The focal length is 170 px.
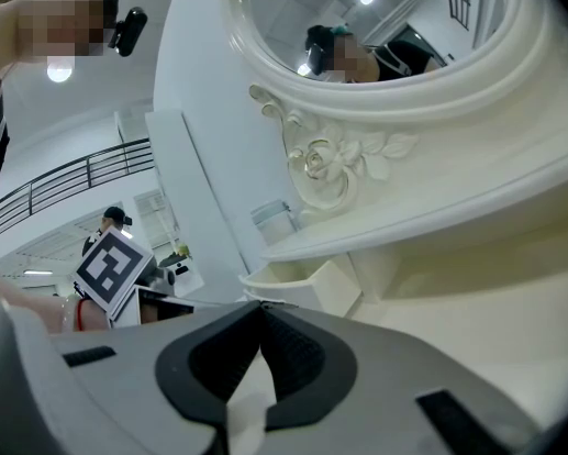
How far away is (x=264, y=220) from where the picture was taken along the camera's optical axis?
0.368 metres

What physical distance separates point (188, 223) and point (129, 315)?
0.809 meters

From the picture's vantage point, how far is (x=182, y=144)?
850mm

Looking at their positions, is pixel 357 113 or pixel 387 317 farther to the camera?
pixel 357 113

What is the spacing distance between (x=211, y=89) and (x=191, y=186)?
52.4cm

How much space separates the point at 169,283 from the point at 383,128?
12.94 inches

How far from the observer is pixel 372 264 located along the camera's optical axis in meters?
0.168

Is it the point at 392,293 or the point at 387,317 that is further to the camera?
the point at 392,293

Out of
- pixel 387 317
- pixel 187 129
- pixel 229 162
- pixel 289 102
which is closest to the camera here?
pixel 387 317

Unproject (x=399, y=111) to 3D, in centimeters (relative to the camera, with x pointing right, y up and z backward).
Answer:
(13.8, 13.0, -15.0)

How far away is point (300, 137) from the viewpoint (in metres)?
0.282

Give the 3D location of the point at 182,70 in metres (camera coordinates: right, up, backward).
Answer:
(-0.596, 0.980, -0.660)

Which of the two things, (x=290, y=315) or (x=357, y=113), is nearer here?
(x=290, y=315)

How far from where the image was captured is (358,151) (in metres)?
0.221

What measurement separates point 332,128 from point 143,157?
13.217 feet

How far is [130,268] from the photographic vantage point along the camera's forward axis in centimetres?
10.3

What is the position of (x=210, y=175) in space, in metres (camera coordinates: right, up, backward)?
(-0.411, 0.295, -0.846)

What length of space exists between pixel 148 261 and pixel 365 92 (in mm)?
298

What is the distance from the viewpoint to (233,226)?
0.845m

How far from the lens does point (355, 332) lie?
72 mm

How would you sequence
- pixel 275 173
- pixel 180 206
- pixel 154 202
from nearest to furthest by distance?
pixel 275 173
pixel 180 206
pixel 154 202

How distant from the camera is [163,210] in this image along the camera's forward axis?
9.928 ft

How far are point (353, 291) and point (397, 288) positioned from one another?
5.5 cm
